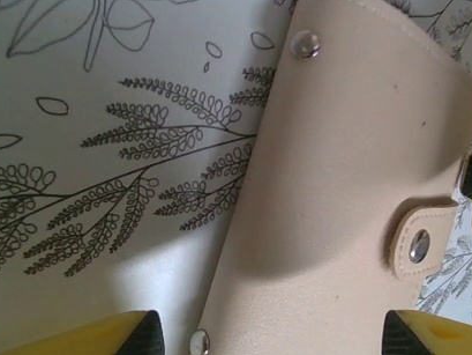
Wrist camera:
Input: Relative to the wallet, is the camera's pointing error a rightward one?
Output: no
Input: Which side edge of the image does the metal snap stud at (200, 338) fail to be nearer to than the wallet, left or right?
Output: right
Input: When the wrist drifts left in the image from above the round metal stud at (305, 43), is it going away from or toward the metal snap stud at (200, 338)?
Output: toward
